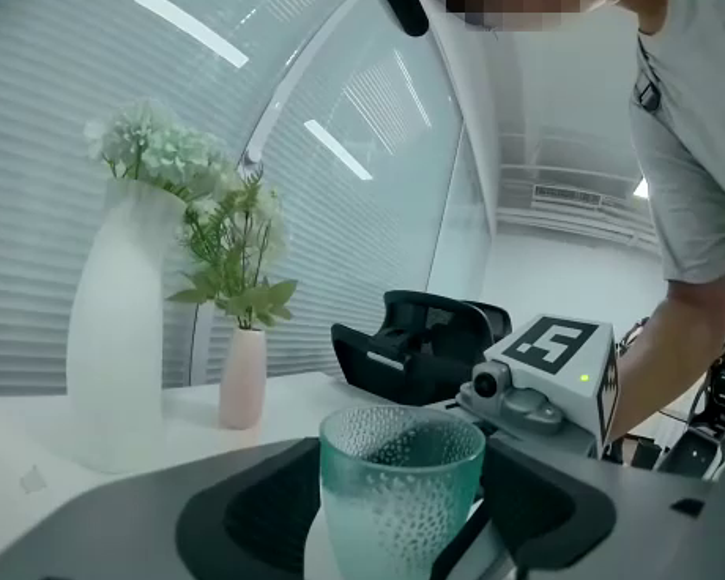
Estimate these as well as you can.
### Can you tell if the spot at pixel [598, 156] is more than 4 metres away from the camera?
No.

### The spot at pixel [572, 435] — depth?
0.08 metres.

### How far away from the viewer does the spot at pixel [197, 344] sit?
0.40 metres.

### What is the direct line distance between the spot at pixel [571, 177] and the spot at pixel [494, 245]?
1.49 metres.

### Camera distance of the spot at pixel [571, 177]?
2.36 metres.

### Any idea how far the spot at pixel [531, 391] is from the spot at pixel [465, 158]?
1.97 metres.

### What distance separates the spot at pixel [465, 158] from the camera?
1.62 metres.

